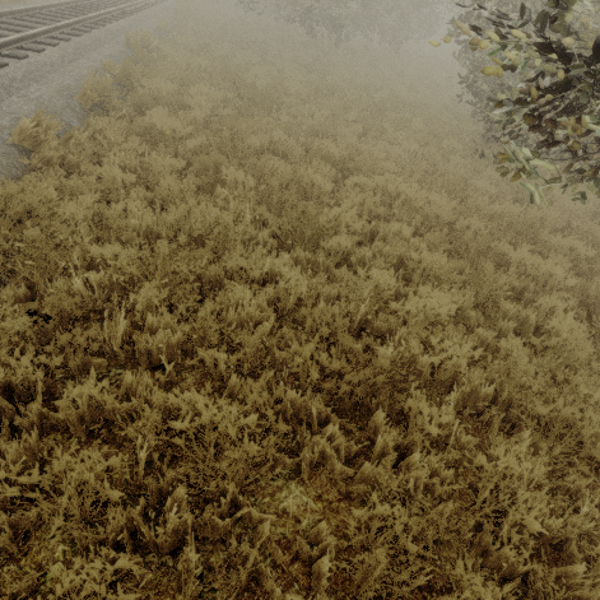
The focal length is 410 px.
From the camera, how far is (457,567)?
2.40m

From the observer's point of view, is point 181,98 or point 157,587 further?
point 181,98

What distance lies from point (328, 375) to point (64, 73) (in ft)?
30.4

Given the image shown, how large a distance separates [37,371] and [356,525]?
252 cm

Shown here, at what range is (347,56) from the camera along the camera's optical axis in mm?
20831

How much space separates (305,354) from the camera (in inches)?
137

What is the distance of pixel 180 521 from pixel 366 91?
1520cm

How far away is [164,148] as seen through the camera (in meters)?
7.08

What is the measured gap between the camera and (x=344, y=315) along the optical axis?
14.9 ft

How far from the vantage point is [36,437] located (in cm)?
286

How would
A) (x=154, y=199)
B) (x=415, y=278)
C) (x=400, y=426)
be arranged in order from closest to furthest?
(x=400, y=426) → (x=415, y=278) → (x=154, y=199)

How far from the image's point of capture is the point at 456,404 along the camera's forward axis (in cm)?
374

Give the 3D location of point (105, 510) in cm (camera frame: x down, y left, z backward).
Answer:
(137, 127, -277)

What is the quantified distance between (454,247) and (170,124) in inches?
212

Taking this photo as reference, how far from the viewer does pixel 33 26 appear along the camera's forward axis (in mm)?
11576

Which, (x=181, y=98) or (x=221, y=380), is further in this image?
(x=181, y=98)

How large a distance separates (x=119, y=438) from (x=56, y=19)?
15344 mm

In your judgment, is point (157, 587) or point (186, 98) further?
point (186, 98)

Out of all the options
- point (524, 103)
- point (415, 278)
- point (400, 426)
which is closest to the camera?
point (400, 426)

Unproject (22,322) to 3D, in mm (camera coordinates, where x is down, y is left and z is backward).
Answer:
(191, 2361, -3625)

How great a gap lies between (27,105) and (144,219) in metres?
4.14

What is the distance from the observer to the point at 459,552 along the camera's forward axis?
9.37ft

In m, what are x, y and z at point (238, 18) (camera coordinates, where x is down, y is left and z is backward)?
(-18.88, 4.02, -27.16)
